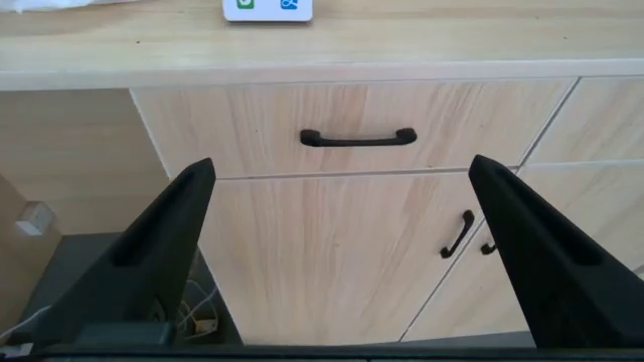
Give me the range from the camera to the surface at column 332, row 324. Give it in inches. Maybe 31.3 in.
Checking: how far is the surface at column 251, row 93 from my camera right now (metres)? About 0.329 m.
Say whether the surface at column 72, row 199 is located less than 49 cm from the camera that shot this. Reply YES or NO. NO.
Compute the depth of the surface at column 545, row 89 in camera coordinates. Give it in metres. Close to 0.381 m.
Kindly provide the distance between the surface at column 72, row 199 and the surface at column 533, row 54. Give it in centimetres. 127.3 cm or so.
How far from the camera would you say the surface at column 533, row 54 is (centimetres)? The depth is 35.5 cm.
